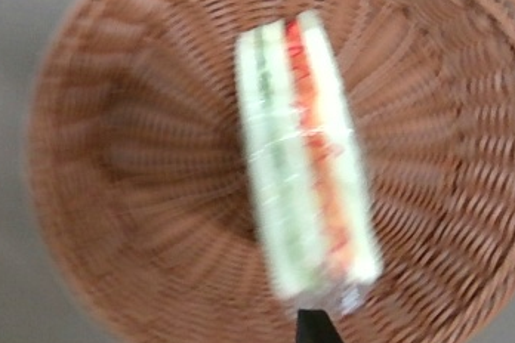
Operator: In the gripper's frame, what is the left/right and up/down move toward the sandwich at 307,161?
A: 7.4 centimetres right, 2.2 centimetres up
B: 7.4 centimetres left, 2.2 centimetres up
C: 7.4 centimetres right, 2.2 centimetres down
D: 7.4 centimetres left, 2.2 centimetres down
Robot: A: 7.4 centimetres right, 2.2 centimetres up
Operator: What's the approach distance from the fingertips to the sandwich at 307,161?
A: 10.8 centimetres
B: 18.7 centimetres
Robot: A: 10.8 centimetres
